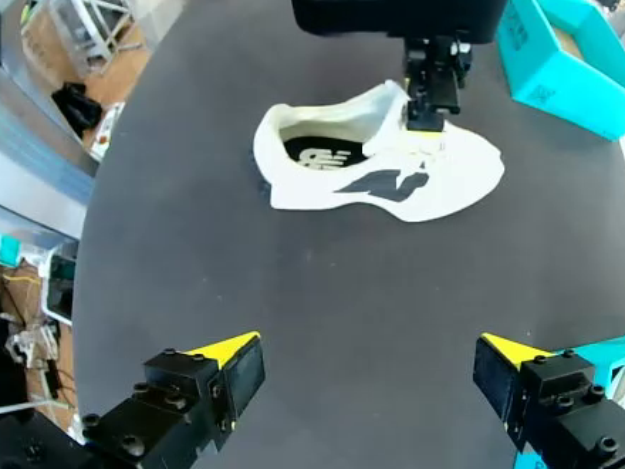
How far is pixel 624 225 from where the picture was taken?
326mm

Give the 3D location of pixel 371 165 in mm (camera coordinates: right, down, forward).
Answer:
(51, -61, 254)

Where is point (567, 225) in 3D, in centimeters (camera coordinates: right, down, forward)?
(38.1, -1.3, 33.1)

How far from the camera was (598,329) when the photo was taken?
292 mm

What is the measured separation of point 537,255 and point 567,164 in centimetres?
19.1

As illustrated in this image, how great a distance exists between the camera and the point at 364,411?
0.29 m

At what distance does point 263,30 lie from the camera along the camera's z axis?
421 millimetres

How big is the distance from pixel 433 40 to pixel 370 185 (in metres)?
0.17

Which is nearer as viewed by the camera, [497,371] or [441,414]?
[497,371]

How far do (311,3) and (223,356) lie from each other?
155 mm

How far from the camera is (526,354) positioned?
0.07 metres

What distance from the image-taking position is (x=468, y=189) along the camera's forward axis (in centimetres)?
29.9

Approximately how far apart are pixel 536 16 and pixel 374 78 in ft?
1.00

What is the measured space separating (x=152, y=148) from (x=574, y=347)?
26.73 inches

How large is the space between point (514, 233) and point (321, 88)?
0.34m

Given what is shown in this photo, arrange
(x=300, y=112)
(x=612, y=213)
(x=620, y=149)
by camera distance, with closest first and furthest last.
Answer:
(x=300, y=112), (x=612, y=213), (x=620, y=149)

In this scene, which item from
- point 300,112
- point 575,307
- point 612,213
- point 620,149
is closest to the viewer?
point 300,112

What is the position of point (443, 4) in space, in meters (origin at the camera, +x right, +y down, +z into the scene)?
(0.056, -0.110, 0.101)

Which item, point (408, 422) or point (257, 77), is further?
point (257, 77)

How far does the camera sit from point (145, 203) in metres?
0.35

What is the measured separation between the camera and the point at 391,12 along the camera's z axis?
0.370 ft

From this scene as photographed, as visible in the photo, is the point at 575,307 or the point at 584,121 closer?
the point at 575,307

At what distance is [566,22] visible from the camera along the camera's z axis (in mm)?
407
